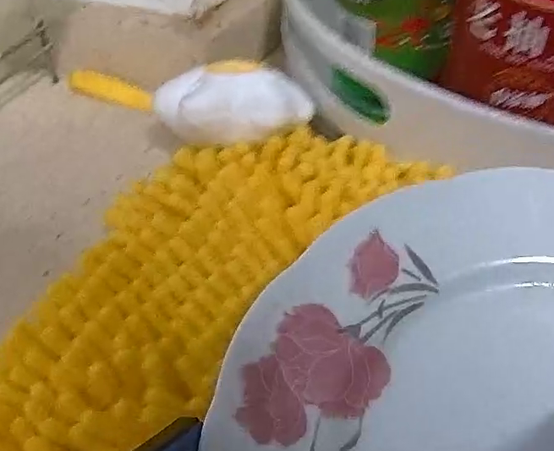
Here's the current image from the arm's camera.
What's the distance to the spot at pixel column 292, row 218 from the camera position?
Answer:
About 246 mm
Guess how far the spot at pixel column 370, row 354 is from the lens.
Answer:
About 153 mm
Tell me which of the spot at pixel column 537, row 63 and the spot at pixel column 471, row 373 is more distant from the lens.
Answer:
The spot at pixel column 537, row 63
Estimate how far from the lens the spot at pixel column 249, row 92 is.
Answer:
About 270 mm
